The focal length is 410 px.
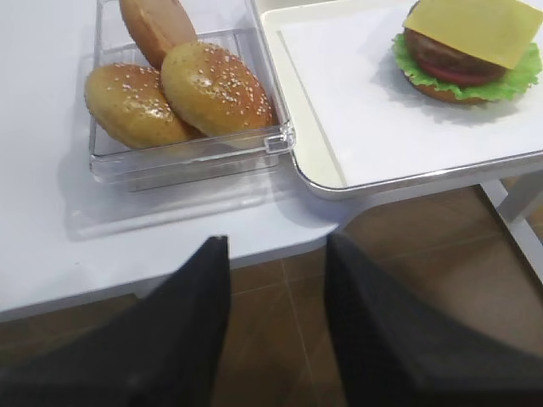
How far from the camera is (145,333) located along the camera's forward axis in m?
0.07

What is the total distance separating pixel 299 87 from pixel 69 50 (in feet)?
0.76

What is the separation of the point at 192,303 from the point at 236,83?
227 millimetres

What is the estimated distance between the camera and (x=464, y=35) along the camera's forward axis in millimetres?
333

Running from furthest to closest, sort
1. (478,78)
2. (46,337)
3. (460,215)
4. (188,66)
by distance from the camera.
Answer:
1. (460,215)
2. (46,337)
3. (478,78)
4. (188,66)

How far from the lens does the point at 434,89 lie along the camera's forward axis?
35.2 centimetres

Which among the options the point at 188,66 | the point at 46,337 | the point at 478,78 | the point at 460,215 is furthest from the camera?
the point at 460,215

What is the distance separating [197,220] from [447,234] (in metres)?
1.01

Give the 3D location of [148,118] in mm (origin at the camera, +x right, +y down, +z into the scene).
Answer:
(-83, -44, 279)

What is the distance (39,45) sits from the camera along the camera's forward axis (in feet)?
1.37

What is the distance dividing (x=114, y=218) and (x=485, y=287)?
104.7 centimetres

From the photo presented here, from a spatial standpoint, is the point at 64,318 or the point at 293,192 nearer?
the point at 293,192

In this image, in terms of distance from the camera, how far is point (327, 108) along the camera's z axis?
0.36 meters

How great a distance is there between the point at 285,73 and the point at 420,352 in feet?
1.14

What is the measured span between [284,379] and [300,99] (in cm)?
81.3

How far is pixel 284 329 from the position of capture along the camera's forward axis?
103.4 cm

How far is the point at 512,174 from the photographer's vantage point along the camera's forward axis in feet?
1.06

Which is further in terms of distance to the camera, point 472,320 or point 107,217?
point 472,320

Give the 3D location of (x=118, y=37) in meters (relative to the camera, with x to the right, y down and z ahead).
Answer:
(-0.149, -0.142, 0.406)

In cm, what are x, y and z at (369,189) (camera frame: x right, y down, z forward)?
(6.7, 0.4, 28.9)

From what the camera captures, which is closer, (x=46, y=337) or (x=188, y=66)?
(x=188, y=66)

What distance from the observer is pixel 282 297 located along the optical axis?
42.20 inches

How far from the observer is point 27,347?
1.01 metres
